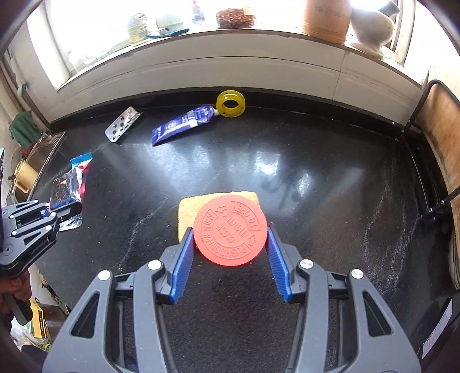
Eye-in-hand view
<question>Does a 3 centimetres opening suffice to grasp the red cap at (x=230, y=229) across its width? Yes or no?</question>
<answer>no</answer>
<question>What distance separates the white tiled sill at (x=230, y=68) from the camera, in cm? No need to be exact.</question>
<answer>30</answer>
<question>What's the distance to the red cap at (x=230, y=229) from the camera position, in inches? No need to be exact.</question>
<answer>4</answer>
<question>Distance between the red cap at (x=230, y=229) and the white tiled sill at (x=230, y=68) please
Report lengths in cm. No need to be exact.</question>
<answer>33</answer>
